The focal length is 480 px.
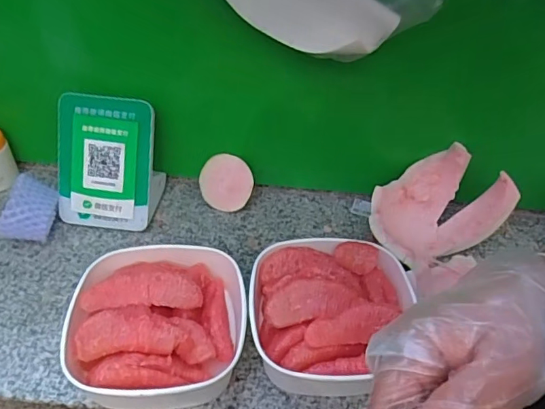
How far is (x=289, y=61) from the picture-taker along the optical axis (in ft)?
1.744

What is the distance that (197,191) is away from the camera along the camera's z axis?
25.88 inches

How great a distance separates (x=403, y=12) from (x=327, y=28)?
0.074 metres

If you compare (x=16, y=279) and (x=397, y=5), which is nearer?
(x=397, y=5)

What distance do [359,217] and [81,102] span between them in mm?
374

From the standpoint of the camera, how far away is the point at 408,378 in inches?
8.78

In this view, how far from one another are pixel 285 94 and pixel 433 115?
0.201m

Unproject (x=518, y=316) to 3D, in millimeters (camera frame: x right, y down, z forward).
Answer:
(113, 52, 222)

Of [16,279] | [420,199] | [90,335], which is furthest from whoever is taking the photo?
[420,199]

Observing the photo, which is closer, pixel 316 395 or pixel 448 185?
pixel 316 395

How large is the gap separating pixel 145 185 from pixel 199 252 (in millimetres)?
129

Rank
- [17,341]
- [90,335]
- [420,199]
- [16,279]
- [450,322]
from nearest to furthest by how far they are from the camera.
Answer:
[450,322], [90,335], [17,341], [16,279], [420,199]

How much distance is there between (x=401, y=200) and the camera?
0.604 metres

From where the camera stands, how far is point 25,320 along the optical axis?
51.0 centimetres

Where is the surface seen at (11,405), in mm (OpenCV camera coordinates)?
(-249, 192, 463)

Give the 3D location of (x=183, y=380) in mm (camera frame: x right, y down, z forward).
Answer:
(-77, 152, 420)

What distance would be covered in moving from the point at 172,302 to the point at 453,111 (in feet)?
1.412

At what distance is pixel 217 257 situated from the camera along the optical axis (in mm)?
527

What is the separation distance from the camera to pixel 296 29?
48.2cm

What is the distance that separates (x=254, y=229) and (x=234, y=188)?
0.061 m

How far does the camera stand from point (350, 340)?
45.0cm

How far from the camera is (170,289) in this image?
0.471 metres

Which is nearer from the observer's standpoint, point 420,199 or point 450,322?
point 450,322
